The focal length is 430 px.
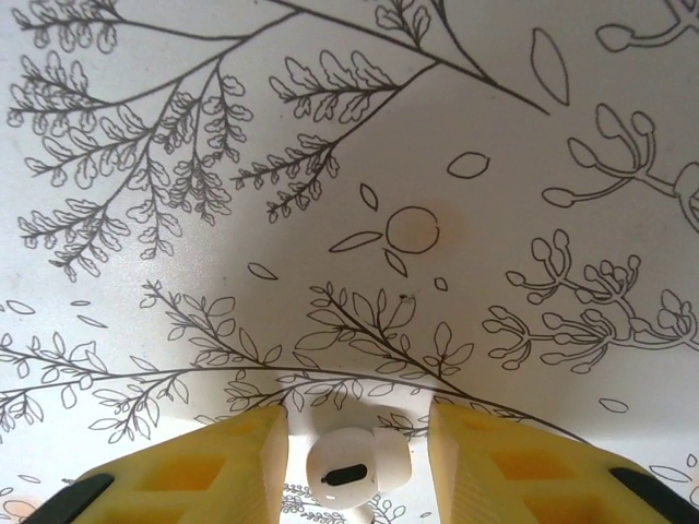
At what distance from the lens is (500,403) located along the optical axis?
0.089 metres

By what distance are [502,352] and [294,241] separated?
46mm

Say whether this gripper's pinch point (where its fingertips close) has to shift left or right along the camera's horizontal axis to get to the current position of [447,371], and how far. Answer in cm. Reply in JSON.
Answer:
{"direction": "right", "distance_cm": 1.8}

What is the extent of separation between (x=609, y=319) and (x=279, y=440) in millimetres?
68

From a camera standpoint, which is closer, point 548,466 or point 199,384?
point 548,466

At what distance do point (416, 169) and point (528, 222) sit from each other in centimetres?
2.1

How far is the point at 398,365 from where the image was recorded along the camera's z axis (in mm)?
86

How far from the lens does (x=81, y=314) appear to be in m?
0.084

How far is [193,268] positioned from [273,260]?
15 millimetres

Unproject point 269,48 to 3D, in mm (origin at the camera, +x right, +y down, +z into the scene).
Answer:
(-12, -30, 60)

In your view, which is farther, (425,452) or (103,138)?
(425,452)

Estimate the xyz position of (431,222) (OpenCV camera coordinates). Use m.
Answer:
(0.013, -0.007, 0.071)

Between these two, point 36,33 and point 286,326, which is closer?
point 36,33

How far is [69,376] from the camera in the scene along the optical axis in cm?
9.1

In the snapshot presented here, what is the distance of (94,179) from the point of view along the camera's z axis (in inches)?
2.78

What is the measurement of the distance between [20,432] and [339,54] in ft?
0.366

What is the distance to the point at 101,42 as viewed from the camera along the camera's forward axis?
0.200 ft

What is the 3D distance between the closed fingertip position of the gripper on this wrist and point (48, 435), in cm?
7.4

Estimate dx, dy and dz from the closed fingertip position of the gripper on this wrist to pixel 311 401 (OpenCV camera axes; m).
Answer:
(-0.010, -0.006, -0.002)

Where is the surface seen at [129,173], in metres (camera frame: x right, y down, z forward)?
(-0.037, -0.015, 0.070)

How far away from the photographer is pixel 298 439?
0.097 meters

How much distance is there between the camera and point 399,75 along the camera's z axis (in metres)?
0.061

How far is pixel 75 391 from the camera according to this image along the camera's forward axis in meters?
0.093

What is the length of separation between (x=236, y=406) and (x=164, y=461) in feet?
0.081
